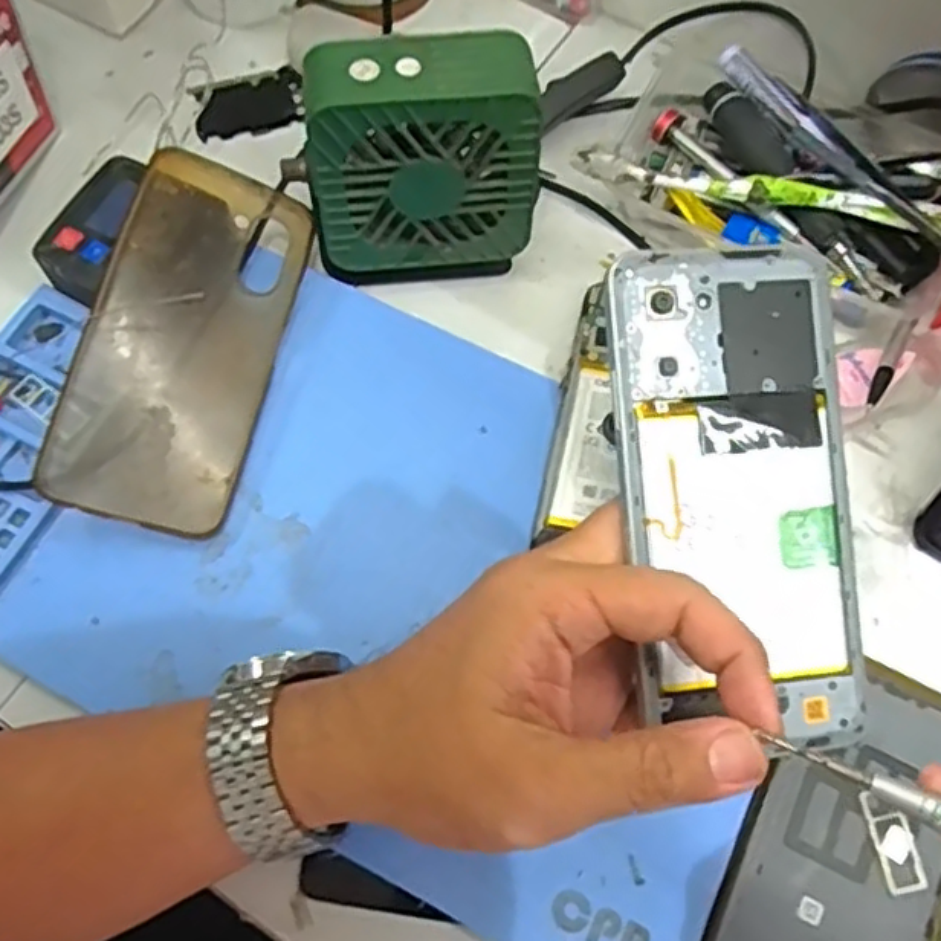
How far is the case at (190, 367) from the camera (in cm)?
38.7
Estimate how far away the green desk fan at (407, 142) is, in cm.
38.4
